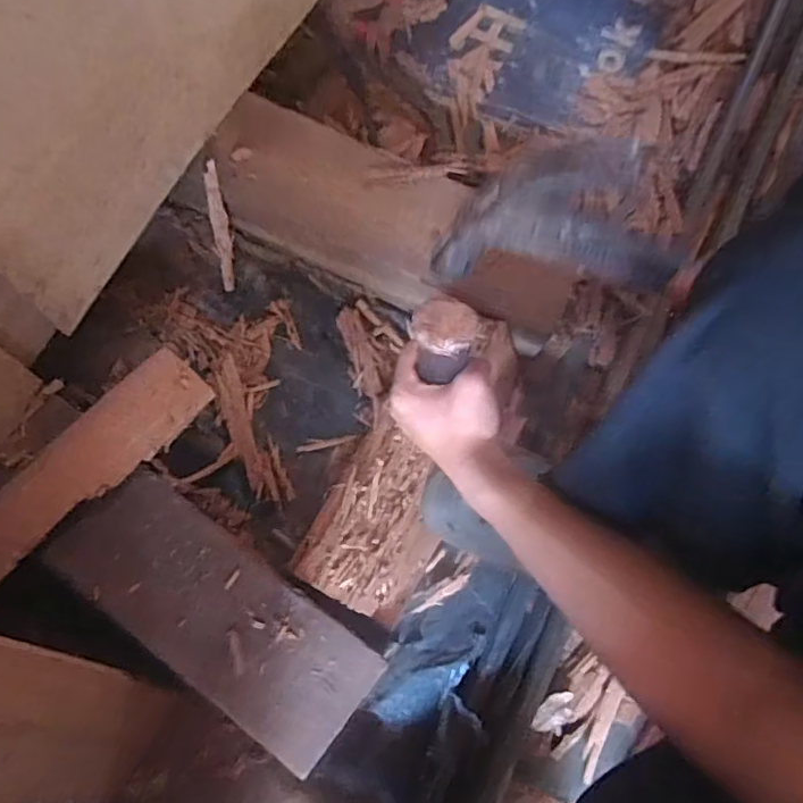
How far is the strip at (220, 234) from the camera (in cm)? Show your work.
Opposite edges: (205, 159), (234, 291)
Physical span ~ 13.7 cm
Apparent span = sqrt((234 - 205)**2 + (291 - 159)**2) = 135 px
Focal length ~ 630 px
Distance = focal length * physical span / apparent span = 630 * 13.7 / 135 = 63.9 cm
